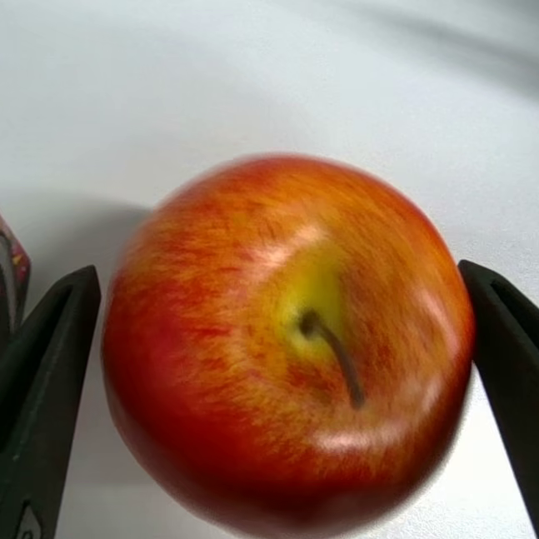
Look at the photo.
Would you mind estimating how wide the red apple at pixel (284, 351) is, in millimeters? I'd say 65 millimeters.
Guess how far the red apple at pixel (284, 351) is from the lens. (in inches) Approximately 3.6 inches.
